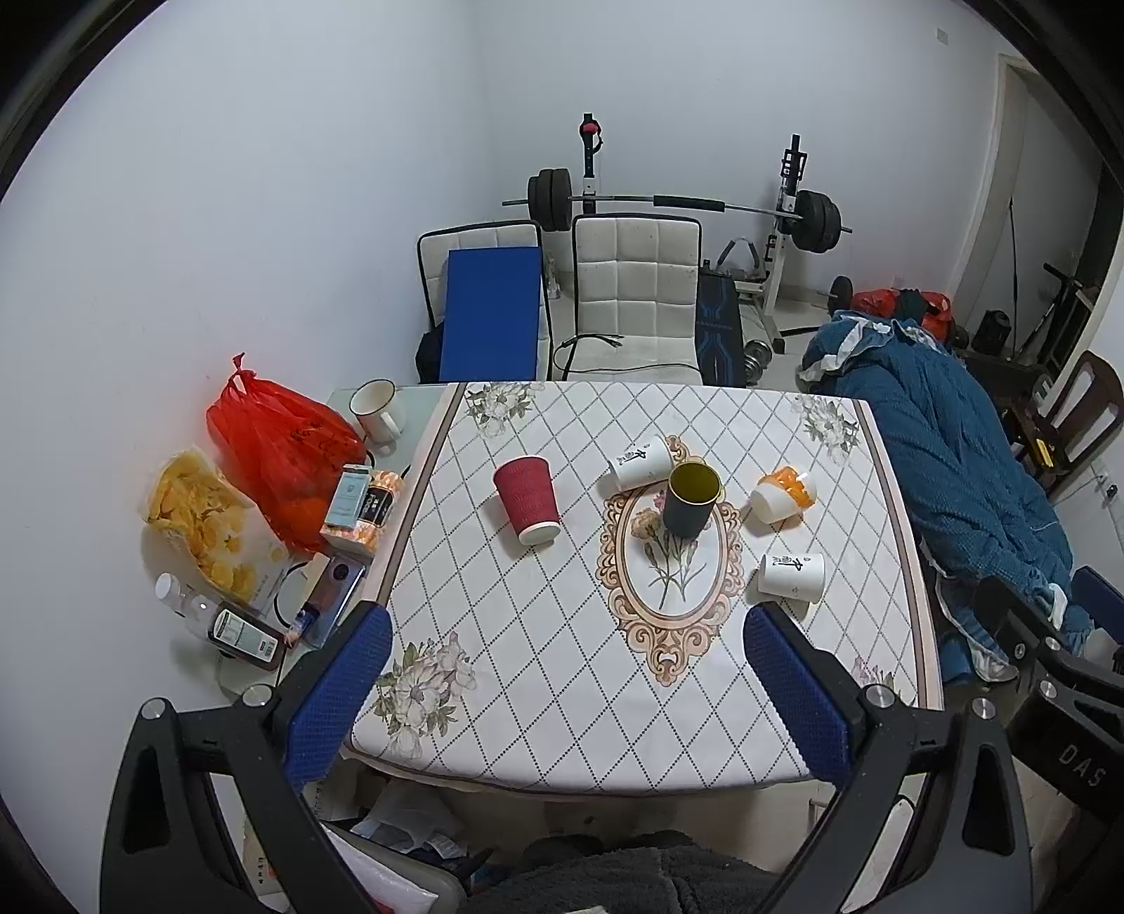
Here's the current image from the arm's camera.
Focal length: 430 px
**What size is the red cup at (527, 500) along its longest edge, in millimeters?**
Around 133 millimeters, longest side.

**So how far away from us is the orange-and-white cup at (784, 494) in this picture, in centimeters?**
Maybe 58.5 centimeters.

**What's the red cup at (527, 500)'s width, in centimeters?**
7.5 centimeters wide.

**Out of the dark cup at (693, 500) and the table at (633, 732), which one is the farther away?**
The dark cup, by depth.

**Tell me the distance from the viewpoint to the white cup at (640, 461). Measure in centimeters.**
That's 64.6 centimeters.

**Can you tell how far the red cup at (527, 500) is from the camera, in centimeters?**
61.2 centimeters or so.

